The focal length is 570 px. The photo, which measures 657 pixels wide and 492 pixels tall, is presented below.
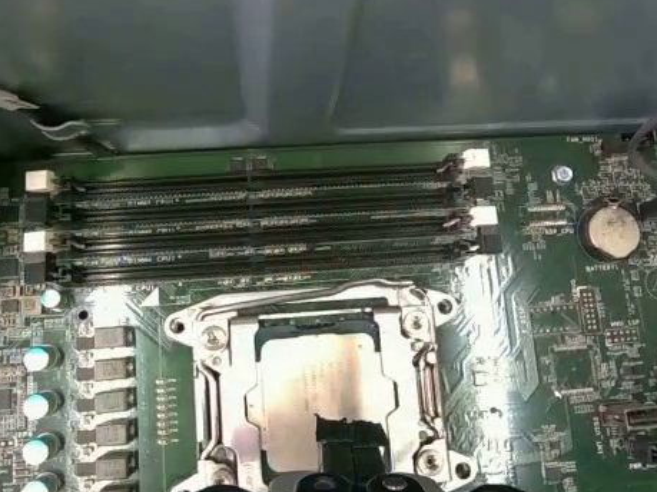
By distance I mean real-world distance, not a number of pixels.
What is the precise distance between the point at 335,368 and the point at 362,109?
0.088 metres

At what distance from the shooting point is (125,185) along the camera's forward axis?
0.202m

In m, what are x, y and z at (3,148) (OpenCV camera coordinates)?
(-0.113, -0.034, 0.191)

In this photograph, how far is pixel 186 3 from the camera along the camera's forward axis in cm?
12.4

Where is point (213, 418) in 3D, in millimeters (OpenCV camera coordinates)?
(-38, 58, 190)

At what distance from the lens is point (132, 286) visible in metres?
0.198

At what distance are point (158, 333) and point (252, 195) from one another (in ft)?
0.194

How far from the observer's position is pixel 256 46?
5.68 inches

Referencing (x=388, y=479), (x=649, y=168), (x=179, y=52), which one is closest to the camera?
(x=388, y=479)

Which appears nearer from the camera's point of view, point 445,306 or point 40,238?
point 40,238

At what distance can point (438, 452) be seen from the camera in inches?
7.68

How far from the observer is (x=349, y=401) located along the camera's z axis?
0.192 metres

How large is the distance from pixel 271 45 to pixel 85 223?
0.098m

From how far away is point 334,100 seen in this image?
181 millimetres

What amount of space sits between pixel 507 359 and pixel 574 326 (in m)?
0.029

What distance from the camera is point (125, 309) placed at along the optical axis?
0.645 ft

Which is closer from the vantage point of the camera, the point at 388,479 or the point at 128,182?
the point at 388,479

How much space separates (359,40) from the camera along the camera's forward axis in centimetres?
14.4

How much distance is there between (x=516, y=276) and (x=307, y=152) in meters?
0.091

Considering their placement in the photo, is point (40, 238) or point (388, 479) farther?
point (40, 238)

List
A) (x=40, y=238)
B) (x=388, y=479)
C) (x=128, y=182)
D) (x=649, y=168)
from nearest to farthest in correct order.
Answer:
1. (x=388, y=479)
2. (x=40, y=238)
3. (x=128, y=182)
4. (x=649, y=168)

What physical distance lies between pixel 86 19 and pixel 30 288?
0.106 meters

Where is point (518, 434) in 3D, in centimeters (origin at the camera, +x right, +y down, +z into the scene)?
(6.7, 6.7, 20.4)
